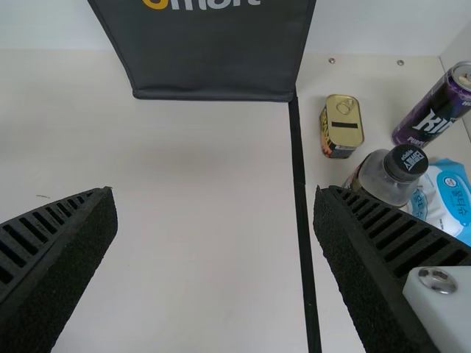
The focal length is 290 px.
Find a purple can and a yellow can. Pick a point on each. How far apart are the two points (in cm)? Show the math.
Purple can: at (434, 110), depth ≈ 41.6 cm
Yellow can: at (343, 121), depth ≈ 47.4 cm
Offset in the image plane ≈ 11.3 cm
Depth offset = 47.4 - 41.6 = 5.8 cm
Straight-line distance = sqrt(offset in the image plane^2 + depth offset^2) = sqrt(11.3^2 + 5.8^2) = 12.7 cm
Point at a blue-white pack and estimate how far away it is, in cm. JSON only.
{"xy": [447, 200], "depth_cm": 41.3}
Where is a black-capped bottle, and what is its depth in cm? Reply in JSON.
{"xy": [390, 177], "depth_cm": 31.8}
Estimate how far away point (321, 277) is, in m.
0.415
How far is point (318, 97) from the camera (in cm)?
55.0
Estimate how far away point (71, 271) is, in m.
0.080
